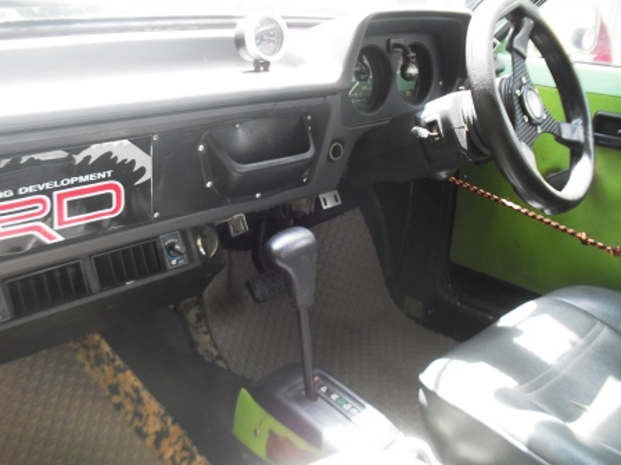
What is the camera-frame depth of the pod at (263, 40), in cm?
93.0
